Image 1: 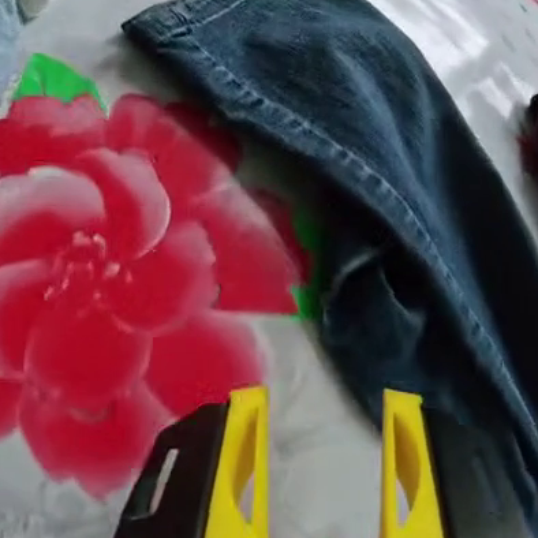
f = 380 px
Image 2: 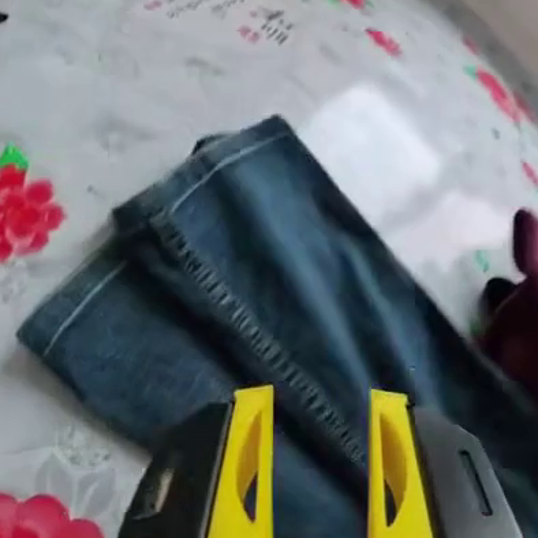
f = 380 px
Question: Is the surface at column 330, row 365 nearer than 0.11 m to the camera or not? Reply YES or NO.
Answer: NO

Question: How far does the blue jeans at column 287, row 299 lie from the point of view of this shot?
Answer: 0.280 m

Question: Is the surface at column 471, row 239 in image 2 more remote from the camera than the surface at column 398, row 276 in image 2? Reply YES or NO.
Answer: YES

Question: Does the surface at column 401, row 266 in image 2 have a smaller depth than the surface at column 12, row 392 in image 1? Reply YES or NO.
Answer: NO

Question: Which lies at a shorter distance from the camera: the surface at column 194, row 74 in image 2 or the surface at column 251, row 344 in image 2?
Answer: the surface at column 251, row 344 in image 2

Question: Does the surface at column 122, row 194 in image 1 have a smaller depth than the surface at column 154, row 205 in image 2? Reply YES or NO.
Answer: YES

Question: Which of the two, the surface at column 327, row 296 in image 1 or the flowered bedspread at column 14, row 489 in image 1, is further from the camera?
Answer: the surface at column 327, row 296 in image 1

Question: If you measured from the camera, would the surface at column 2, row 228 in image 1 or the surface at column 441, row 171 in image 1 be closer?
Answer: the surface at column 2, row 228 in image 1

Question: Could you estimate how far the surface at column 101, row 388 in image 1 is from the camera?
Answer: 0.154 m

